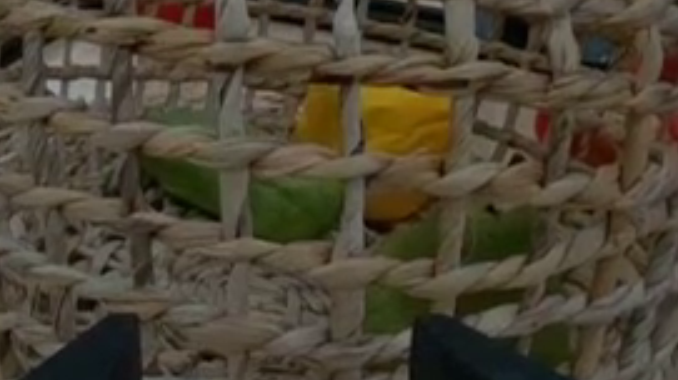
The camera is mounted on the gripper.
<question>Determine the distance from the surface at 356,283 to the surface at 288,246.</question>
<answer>0.7 inches</answer>
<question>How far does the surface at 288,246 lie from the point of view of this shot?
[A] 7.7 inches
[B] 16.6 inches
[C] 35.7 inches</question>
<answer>[A]</answer>
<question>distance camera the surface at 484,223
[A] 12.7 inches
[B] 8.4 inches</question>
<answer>[B]</answer>
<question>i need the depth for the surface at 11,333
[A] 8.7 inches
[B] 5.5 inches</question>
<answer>[A]</answer>
